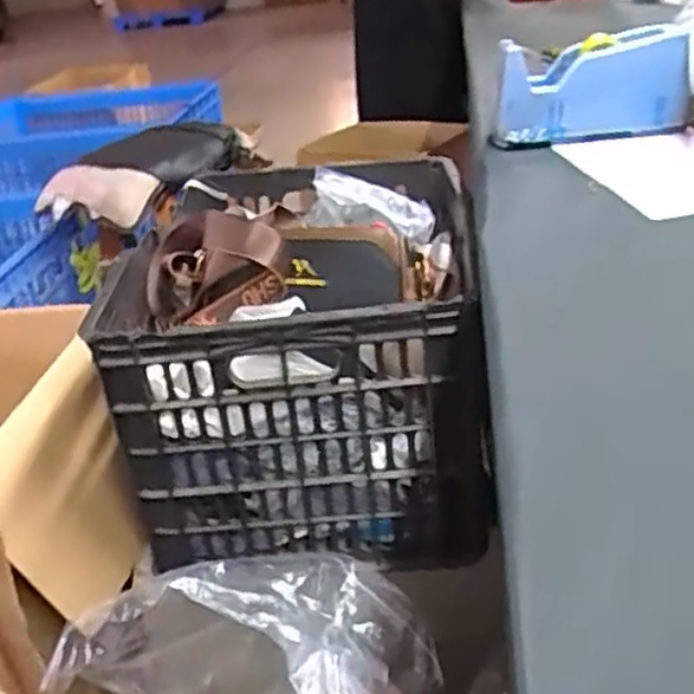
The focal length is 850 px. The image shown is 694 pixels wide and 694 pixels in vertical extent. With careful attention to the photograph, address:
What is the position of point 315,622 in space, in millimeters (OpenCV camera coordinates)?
(-29, 245, 754)

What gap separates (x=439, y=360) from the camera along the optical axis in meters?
0.721

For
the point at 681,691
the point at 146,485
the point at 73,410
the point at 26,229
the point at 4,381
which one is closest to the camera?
the point at 681,691

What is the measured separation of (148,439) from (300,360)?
0.522ft

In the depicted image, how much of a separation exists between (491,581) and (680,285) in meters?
0.399

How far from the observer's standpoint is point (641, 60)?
874 mm

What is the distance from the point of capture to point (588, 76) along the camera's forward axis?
0.900 metres

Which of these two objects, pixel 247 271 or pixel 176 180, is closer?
pixel 247 271

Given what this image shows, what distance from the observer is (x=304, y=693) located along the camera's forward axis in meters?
0.735

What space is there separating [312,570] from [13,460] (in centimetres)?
33.8

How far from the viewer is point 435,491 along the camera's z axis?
0.789 meters

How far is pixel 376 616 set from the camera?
745mm

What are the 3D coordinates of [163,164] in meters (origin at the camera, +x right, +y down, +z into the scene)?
(-0.337, -0.335, 1.553)

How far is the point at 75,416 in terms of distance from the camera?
84.9cm

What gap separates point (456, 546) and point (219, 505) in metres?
0.229

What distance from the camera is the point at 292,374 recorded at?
0.730 metres

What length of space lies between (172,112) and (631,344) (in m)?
2.191

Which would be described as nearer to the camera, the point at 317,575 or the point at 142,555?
the point at 317,575

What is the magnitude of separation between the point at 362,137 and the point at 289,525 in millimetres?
1621

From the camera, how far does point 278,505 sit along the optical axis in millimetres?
791

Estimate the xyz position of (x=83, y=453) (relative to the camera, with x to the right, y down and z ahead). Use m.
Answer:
(-0.267, 0.108, 0.853)

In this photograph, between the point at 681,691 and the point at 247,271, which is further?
the point at 247,271

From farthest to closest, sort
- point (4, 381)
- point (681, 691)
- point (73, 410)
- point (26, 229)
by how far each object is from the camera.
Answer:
point (26, 229)
point (4, 381)
point (73, 410)
point (681, 691)
